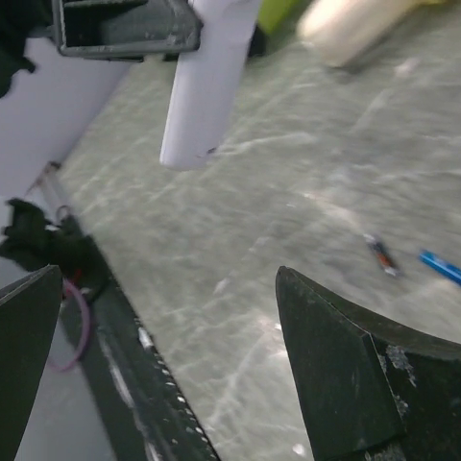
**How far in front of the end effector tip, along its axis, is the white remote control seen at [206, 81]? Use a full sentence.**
The axial distance from the jaws to the white remote control seen at [206, 81] is 96 mm.

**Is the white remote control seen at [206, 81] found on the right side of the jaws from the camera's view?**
yep

